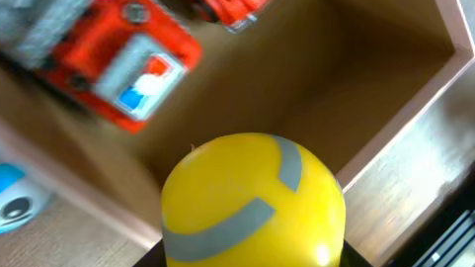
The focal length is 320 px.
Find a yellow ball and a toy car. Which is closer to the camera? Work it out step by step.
Yellow ball: pixel (255, 210), depth: about 7.1 cm
Toy car: pixel (59, 9), depth: about 13.2 cm
Comparison: 7.1 < 13.2
Answer: yellow ball
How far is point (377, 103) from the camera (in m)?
0.194
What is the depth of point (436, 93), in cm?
17.2
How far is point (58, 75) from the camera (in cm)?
14.6
